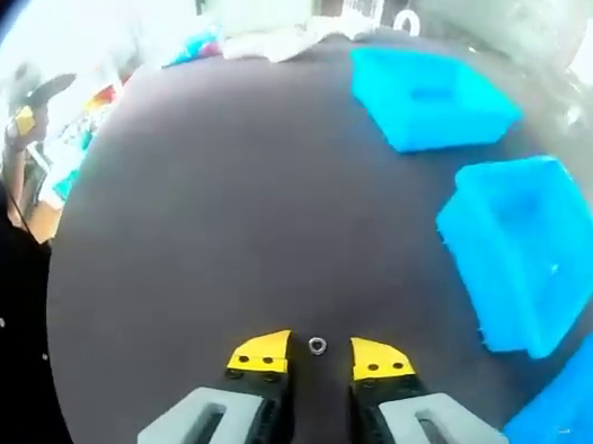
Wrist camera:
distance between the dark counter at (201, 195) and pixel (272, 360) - 13.2 cm.
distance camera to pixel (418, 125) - 16.0 cm.
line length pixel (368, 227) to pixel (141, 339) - 17.4 cm.
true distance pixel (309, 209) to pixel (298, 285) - 5.3 cm.
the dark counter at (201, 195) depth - 17.3 cm.
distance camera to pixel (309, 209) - 16.1 cm.
